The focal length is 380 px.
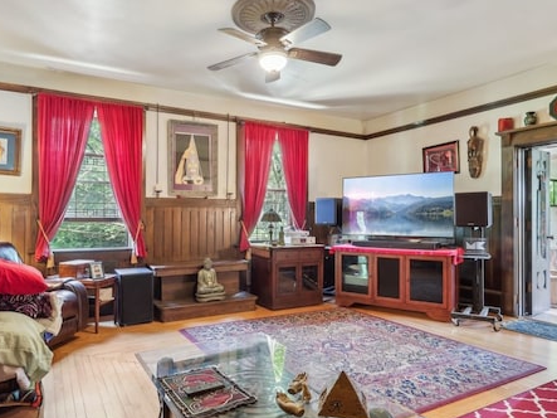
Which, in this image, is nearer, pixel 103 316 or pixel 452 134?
pixel 103 316

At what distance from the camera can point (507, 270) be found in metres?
4.83

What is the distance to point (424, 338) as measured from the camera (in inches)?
151

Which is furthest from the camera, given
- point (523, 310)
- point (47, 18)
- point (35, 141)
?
point (523, 310)

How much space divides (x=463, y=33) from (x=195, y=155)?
10.6 feet

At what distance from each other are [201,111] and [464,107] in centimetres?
351

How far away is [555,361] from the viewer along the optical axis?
10.8 ft

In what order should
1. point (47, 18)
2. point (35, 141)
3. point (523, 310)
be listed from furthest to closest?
point (523, 310) → point (35, 141) → point (47, 18)

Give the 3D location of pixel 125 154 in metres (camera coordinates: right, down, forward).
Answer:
(-1.87, -0.66, 4.51)

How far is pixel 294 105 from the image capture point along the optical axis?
567 cm

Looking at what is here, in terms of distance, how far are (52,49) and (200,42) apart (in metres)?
1.47

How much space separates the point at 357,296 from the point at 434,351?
1670 mm

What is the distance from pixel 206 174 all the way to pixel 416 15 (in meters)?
3.01

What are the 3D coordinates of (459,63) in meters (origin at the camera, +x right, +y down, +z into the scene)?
(1.94, -1.56, 4.37)

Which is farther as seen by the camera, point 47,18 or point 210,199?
point 210,199

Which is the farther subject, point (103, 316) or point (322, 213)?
point (322, 213)

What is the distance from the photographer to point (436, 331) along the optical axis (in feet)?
13.4

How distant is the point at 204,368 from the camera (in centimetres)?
201

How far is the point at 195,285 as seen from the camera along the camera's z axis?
4.76 m

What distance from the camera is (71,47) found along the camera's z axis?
356 centimetres

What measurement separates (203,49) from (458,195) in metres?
3.29

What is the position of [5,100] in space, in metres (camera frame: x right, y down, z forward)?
(-2.95, -1.17, 3.91)

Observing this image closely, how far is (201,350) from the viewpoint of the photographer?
232 centimetres
